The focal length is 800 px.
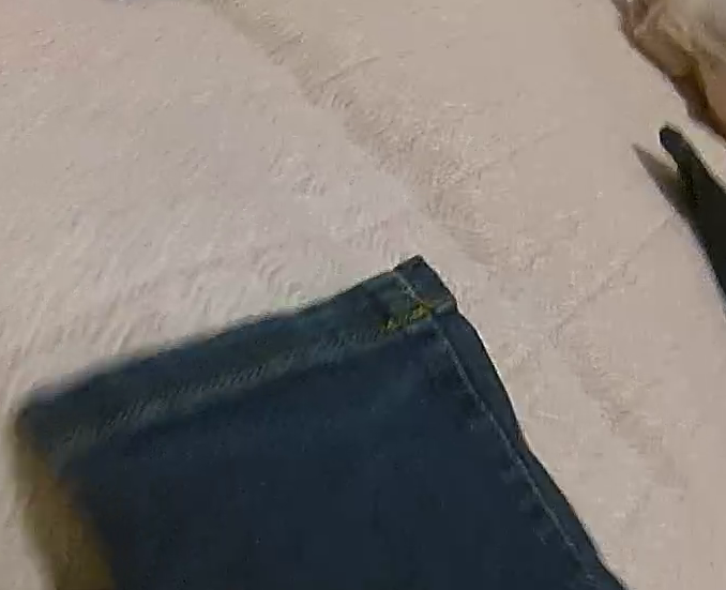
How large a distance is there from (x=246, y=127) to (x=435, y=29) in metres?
0.147

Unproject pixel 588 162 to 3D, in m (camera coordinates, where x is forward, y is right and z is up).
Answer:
(0.344, 0.100, 0.060)

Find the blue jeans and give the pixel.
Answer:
(315,469)

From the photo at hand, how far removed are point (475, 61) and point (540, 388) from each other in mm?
170

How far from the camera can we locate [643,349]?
275mm

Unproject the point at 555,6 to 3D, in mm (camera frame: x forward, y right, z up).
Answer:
(465, 121, 179)

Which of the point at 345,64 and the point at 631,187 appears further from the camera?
the point at 631,187

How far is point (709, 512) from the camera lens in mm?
240

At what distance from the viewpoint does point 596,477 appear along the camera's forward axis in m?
0.222

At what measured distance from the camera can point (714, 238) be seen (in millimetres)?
375

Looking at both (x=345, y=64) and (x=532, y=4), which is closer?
(x=345, y=64)

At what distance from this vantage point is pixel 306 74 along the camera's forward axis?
26.6 cm

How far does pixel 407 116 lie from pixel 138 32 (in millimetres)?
98

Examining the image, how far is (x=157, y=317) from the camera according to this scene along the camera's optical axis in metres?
0.175

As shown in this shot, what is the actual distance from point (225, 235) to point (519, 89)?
0.199m

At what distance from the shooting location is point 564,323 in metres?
0.259

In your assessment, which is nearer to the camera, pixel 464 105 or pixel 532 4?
pixel 464 105

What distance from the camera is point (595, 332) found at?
266 mm
